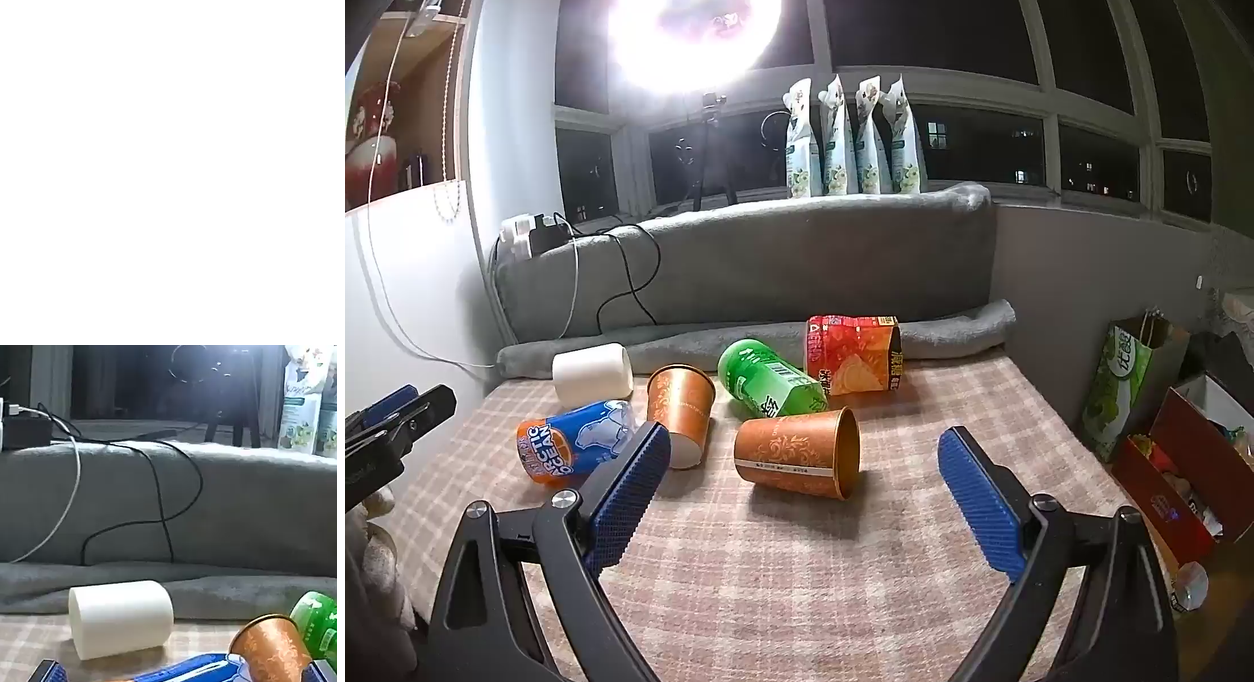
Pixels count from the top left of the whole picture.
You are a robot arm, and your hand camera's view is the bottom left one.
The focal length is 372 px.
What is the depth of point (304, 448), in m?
0.593
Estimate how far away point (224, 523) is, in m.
0.457
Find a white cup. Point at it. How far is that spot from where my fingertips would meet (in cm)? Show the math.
Where the fingertips would meet: pixel (184, 663), depth ≈ 13.1 cm
White cup: pixel (123, 618), depth ≈ 34.6 cm
Forward = object depth - fingertip depth = 34.6 - 13.1 = 21.5 cm
Right of the fingertips ≈ -5.8 cm
Down from the fingertips ≈ 1.5 cm
Total distance = sqrt(forward^2 + right^2 + down^2) = sqrt(21.5^2 + (-5.8)^2 + 1.5^2) = 22.3 cm
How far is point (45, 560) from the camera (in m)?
0.466
